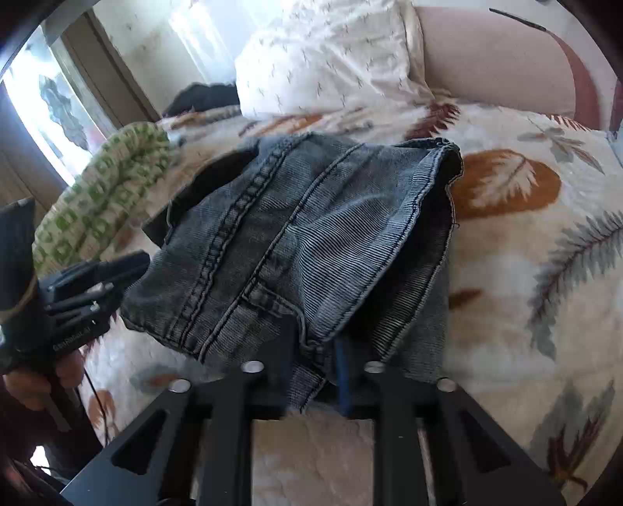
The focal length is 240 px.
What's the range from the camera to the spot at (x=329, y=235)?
0.115 m

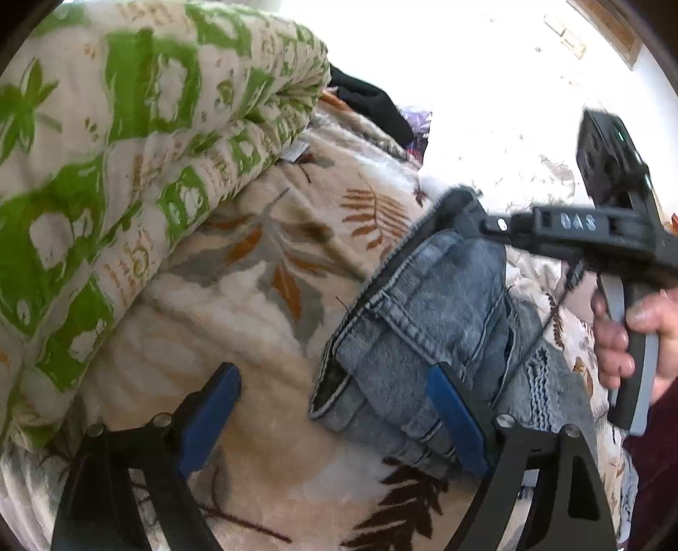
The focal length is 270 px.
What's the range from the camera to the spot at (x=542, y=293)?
0.442 m

